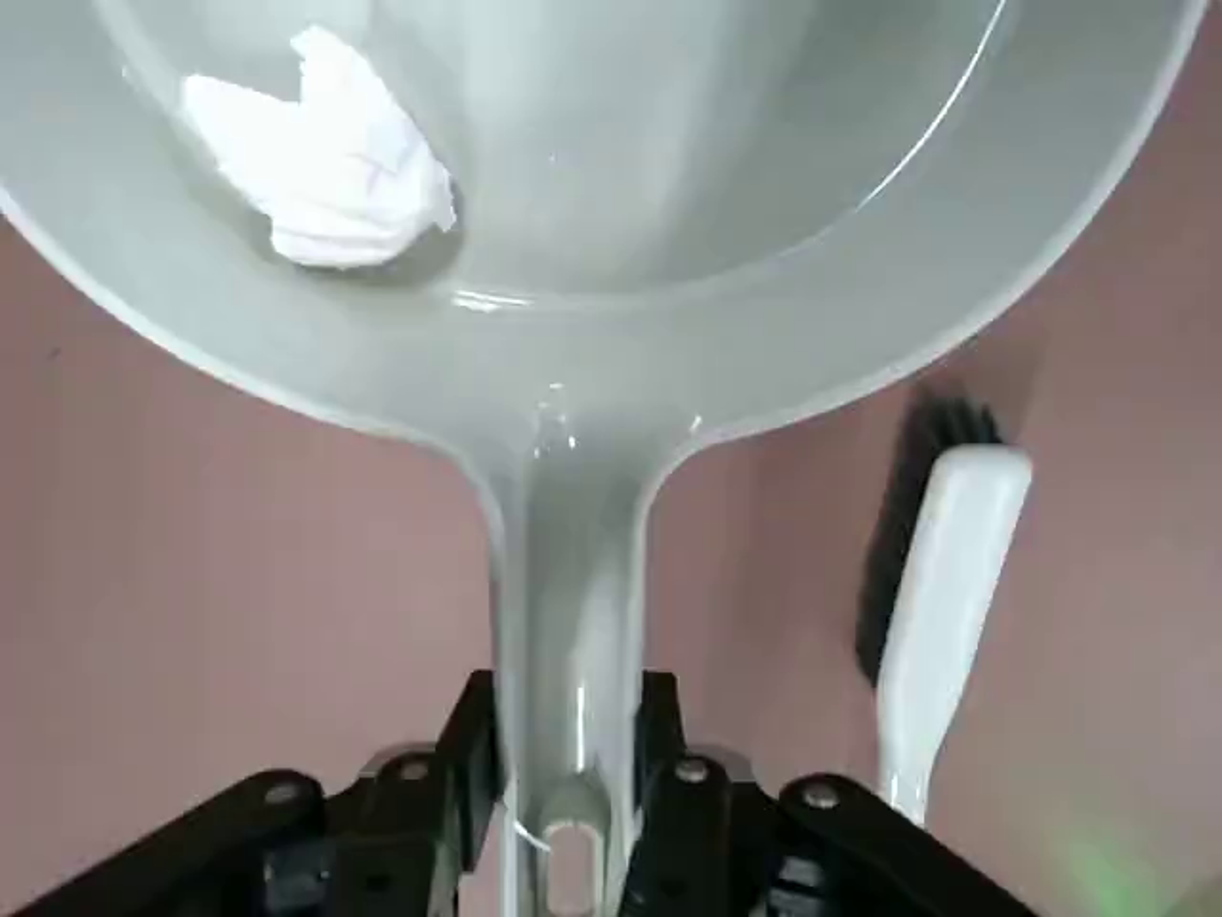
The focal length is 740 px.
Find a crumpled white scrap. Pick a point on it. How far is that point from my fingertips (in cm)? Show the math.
Where the fingertips would meet: pixel (575, 709), depth ~ 15.6 cm
Crumpled white scrap: pixel (329, 155), depth ~ 16.4 cm
Forward = object depth - fingertip depth = 16.4 - 15.6 = 0.8 cm
Right of the fingertips ~ -5.5 cm
Down from the fingertips ~ -12.1 cm
Total distance = sqrt(forward**2 + right**2 + down**2) = sqrt(0.8**2 + (-5.5)**2 + (-12.1)**2) = 13.3 cm
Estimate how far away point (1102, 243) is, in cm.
30.2
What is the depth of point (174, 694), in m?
0.42
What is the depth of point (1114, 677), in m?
0.39
